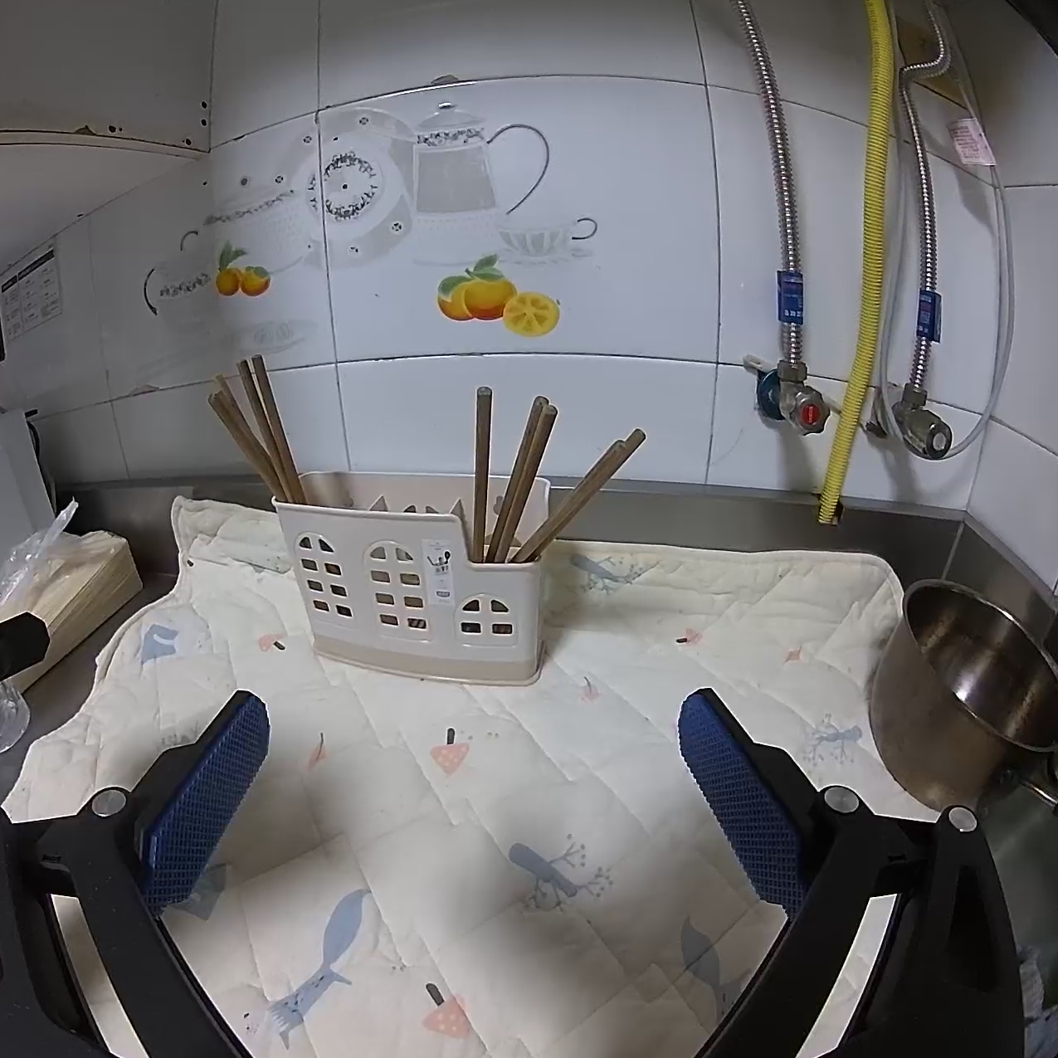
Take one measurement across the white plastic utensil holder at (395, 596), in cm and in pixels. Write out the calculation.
True size ≈ 15.4 cm
Opposite edges: (405, 674), (409, 475)
Apparent size = sqrt((409 - 405)^2 + (674 - 475)^2) = 199 px
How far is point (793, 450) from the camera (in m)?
0.380
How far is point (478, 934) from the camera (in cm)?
20.8
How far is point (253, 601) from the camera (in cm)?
47.4
